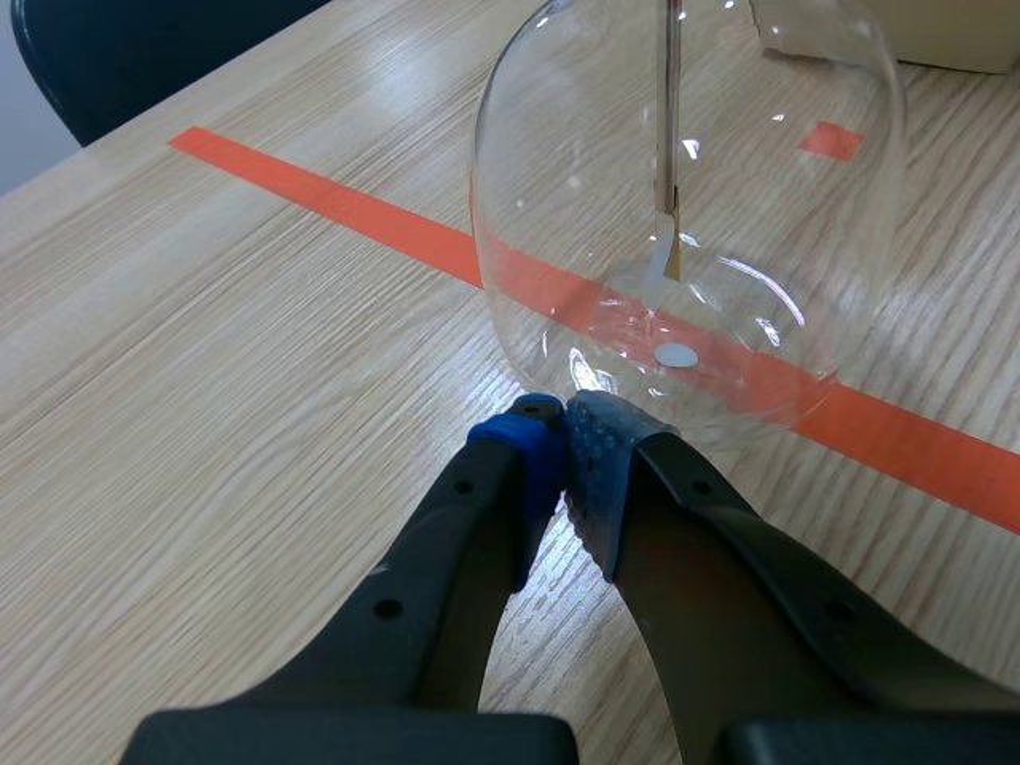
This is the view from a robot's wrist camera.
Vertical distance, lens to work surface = 141mm
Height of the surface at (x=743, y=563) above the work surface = 67mm
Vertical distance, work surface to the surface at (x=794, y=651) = 70mm
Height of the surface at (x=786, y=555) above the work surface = 66mm
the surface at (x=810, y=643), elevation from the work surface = 72mm
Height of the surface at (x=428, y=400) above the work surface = 0mm
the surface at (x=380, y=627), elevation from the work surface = 81mm
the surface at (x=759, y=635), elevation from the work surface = 64mm
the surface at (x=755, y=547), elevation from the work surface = 66mm
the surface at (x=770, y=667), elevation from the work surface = 64mm
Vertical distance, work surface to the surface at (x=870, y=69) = 0mm
